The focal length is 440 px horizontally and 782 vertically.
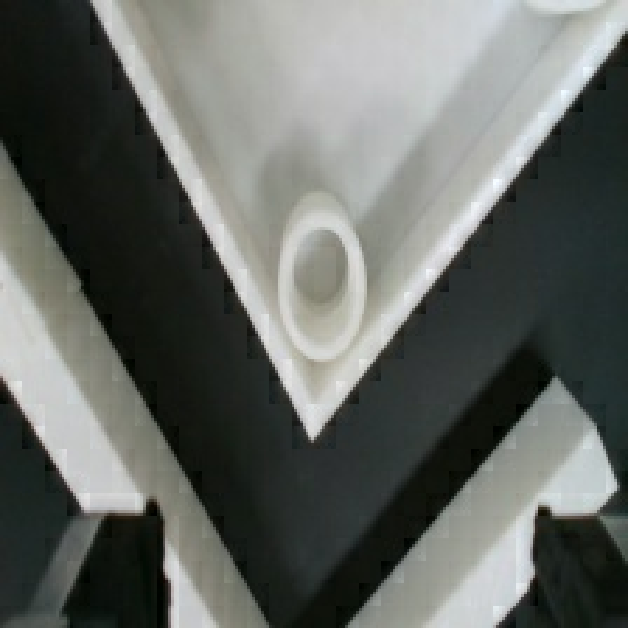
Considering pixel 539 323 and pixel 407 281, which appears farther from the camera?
pixel 539 323

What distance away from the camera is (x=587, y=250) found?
19.5 centimetres

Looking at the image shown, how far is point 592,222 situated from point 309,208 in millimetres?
125

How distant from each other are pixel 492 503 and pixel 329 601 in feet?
0.27

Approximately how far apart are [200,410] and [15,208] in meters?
0.09

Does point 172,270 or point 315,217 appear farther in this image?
point 172,270

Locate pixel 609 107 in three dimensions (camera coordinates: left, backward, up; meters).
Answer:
(-0.122, -0.185, 0.047)

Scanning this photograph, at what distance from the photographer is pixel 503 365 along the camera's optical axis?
0.20 meters

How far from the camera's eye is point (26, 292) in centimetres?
16.3

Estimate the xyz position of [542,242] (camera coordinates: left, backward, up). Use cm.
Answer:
(-9.7, -19.4, 1.6)

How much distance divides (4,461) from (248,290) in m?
0.13

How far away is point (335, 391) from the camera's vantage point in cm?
16.6

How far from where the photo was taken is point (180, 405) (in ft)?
0.65

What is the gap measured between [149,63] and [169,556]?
0.11 metres

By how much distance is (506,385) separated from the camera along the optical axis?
0.20 meters

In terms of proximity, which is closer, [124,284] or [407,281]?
[407,281]

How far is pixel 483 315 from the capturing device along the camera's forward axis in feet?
0.65

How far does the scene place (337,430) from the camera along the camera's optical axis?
204 mm

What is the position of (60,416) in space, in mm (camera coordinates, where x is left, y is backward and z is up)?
(97, -168, -23)

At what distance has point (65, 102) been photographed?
0.18 metres

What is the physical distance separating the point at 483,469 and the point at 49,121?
8.10 inches
